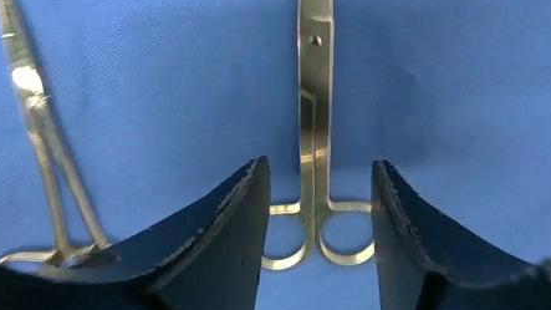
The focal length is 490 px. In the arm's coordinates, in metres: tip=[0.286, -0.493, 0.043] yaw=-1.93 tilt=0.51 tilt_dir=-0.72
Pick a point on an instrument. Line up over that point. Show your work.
Instrument: at (314, 208)
Spot straight below the gripper: (314, 142)
Gap right in the picture ≈ -0.001 m
Gap up in the picture ≈ -0.027 m
Picture right, in the arm's axes = (cos(yaw), sin(yaw)) = (cos(-1.93), sin(-1.93)) = (-0.352, -0.936)
Picture up, in the arm's axes = (-sin(yaw), cos(yaw)) = (0.936, -0.352)
Move = gap right · picture right + gap up · picture up = -0.001 · (-0.352, -0.936) + (-0.027) · (0.936, -0.352) = (-0.025, 0.010) m
New position = tip + move = (0.286, -0.493) + (-0.025, 0.010) = (0.261, -0.483) m
Distance to move = √((-0.025)² + 0.010²) = 0.027 m
Lined up before moving (within 0.02 m)? 0.027 ≥ 0.02, so no
